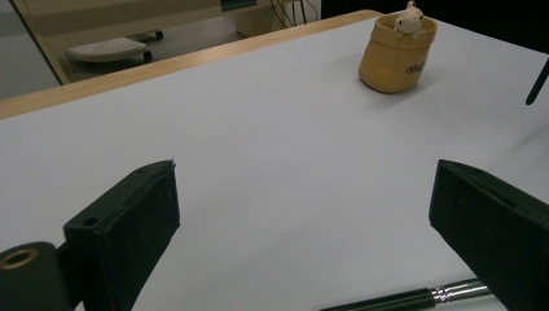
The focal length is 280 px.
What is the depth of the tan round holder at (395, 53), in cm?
35.1
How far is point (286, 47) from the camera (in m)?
0.475
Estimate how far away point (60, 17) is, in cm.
110.5
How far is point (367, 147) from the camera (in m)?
0.293
